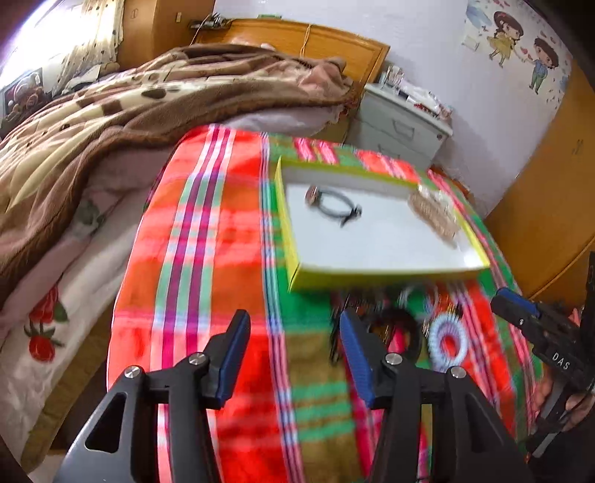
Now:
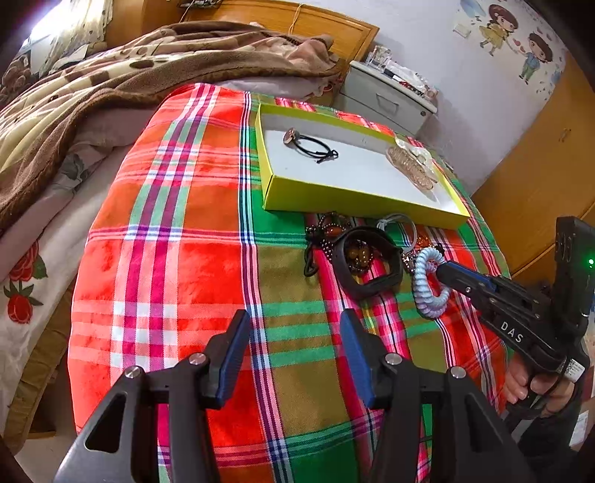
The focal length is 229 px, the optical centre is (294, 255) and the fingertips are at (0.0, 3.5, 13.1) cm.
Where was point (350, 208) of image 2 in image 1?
[374, 282]
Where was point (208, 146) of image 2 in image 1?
[228, 210]
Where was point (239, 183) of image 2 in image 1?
[263, 257]
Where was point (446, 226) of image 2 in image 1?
[467, 278]
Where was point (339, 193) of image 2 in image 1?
[364, 277]
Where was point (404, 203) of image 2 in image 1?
[428, 273]
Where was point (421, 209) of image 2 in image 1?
[443, 274]
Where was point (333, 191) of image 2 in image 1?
[358, 276]
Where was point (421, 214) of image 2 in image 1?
[443, 276]
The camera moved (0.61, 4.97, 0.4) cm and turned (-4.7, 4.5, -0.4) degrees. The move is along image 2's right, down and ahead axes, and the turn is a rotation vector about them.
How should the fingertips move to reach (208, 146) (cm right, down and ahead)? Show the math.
Match in image 1: (228, 210)
Lens distortion: too large to triangulate
Estimated depth ≈ 20.3 cm
Right of the camera ≈ -8.8 cm
Down from the camera ≈ -11.2 cm
From the fingertips = (right, down, depth) − fingertips = (-8.8, -11.2, 20.3) − (0.0, 3.5, 13.1) = (-8.8, -14.7, 7.2) cm
Between the fingers? no
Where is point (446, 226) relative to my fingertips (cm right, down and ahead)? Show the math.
Match in image 1: (467, 278)
Lens distortion: too large to triangulate
Estimated depth ≈ 25.2 cm
Right of the camera ≈ 20.0 cm
Down from the camera ≈ -3.9 cm
From the fingertips = (right, down, depth) − fingertips = (20.0, -3.9, 25.2) − (0.0, 3.5, 13.1) = (20.0, -7.4, 12.1) cm
Between the fingers? no
